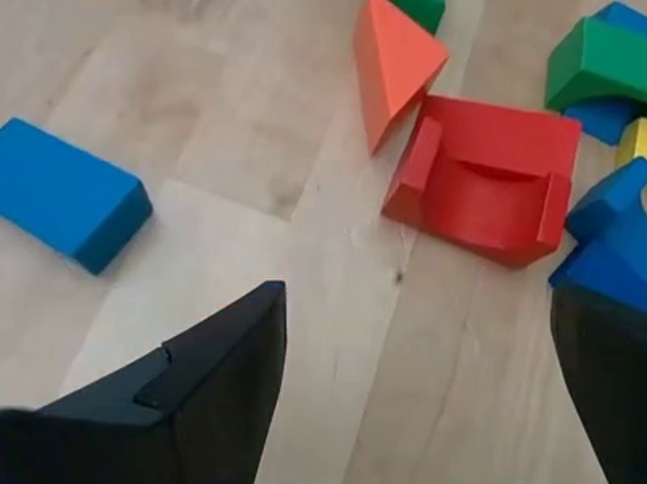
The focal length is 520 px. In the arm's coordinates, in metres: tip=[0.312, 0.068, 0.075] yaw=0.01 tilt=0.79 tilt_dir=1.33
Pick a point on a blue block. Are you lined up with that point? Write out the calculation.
Blue block: pixel (63, 193)
Spot straight below the gripper: (348, 366)
Error right in the image ~ -0.094 m
Error up in the image ~ 0.045 m
Image right, in the arm's axes = (cos(yaw), sin(yaw)) = (cos(0.01), sin(0.01)) = (1.000, 0.010)
Image up, in the arm's axes = (-sin(yaw), cos(yaw)) = (-0.010, 1.000)
Move = error right * image right + error up * image up = -0.094 * (1.000, 0.010) + 0.045 * (-0.010, 1.000) = (-0.094, 0.044) m
New position = tip + move = (0.312, 0.068) + (-0.094, 0.044) = (0.218, 0.112) m
Length of the move = sqrt((-0.094)**2 + 0.044**2) = 0.104 m
Lined up (within 0.02 m)? 0.104 >= 0.02, so no
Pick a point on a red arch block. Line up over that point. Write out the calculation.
Red arch block: pixel (482, 187)
Spot straight below the gripper: (348, 366)
Error right in the image ~ 0.049 m
Error up in the image ~ 0.067 m
Image right, in the arm's axes = (cos(yaw), sin(yaw)) = (cos(0.01), sin(0.01)) = (1.000, 0.010)
Image up, in the arm's axes = (-sin(yaw), cos(yaw)) = (-0.010, 1.000)
Move = error right * image right + error up * image up = 0.049 * (1.000, 0.010) + 0.067 * (-0.010, 1.000) = (0.048, 0.067) m
New position = tip + move = (0.312, 0.068) + (0.048, 0.067) = (0.360, 0.135) m
Length of the move = sqrt(0.048**2 + 0.067**2) = 0.082 m
Lined up already (within 0.02 m)? 0.082 >= 0.02, so no
